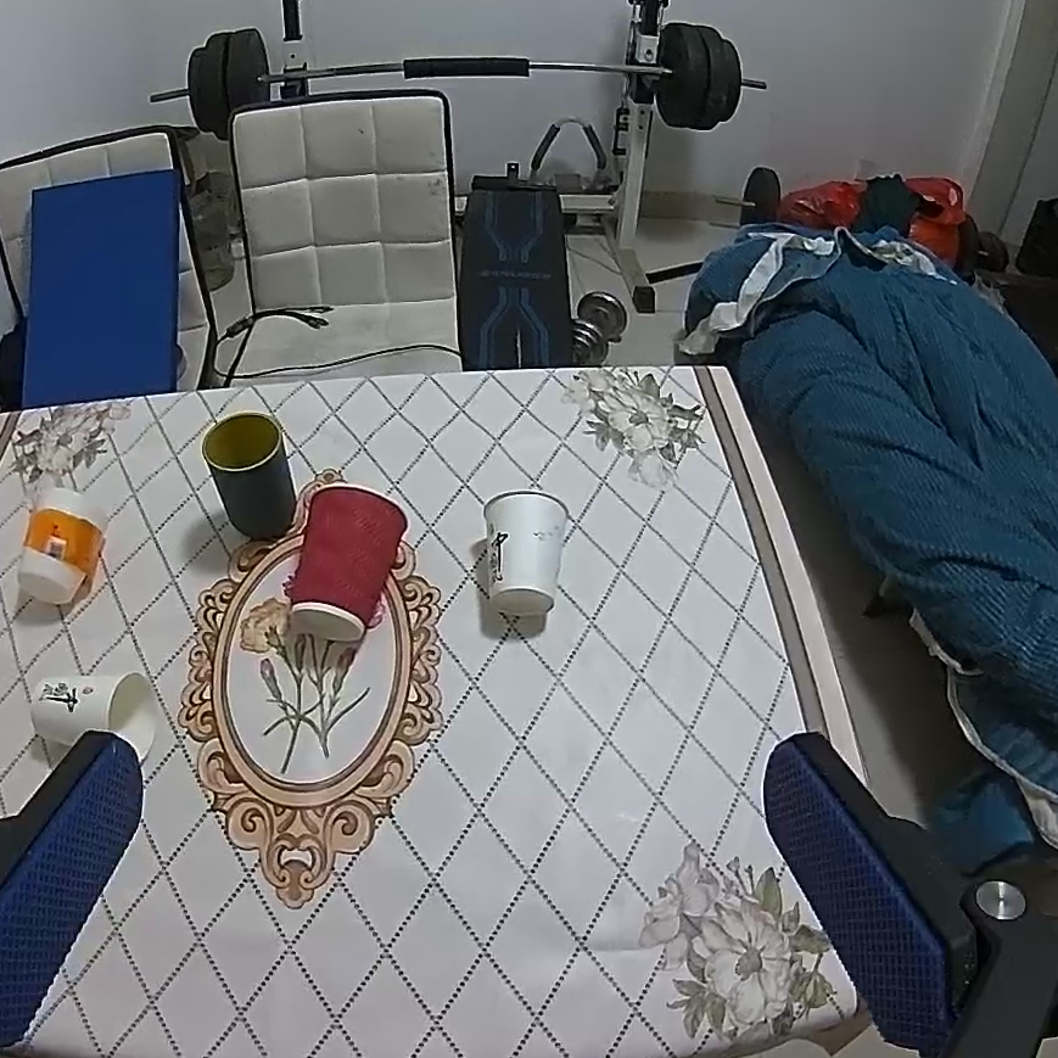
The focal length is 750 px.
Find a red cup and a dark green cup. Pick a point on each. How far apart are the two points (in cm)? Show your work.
Red cup: at (346, 561), depth ≈ 58.1 cm
Dark green cup: at (248, 472), depth ≈ 59.6 cm
Difference in the image plane ≈ 10.9 cm
Depth difference = 59.6 − 58.1 = 1.5 cm
Straight-line distance = √(difference in the image plane² + depth difference²) = √(10.9² + 1.5²) = 11.0 cm
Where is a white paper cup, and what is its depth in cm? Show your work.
Location: (522, 552)
Opposite edges: (524, 616), (527, 491)
Size in the image = √((527 − 524)² + (616 − 491)²) = 125 px
True size ≈ 10.2 cm
Distance = focal length × true size / size in the image = 750 × 10.2 / 125 = 61.2 cm
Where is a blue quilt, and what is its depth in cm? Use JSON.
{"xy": [970, 500], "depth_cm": 109.3}
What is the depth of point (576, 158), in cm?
222.1
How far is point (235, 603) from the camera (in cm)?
63.3
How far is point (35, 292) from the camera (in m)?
1.15
